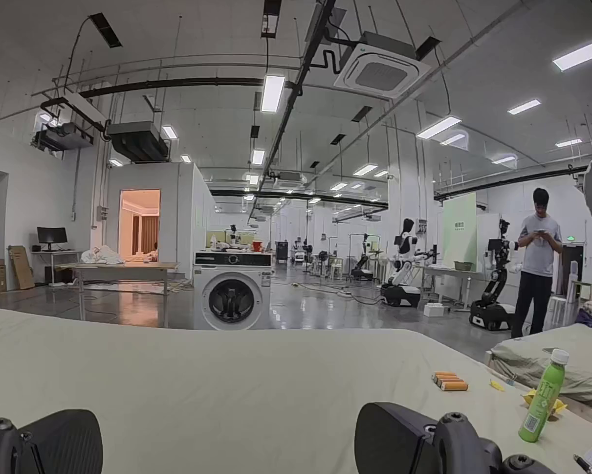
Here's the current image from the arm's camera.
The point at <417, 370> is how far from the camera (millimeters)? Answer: 690 millimeters
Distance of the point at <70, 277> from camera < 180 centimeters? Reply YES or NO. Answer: NO
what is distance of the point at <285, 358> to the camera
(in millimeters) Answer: 731 millimeters
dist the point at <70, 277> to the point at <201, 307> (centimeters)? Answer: 489.4 centimeters
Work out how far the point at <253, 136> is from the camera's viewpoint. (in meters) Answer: 8.964 meters
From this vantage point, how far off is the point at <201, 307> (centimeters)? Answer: 196.1 centimeters
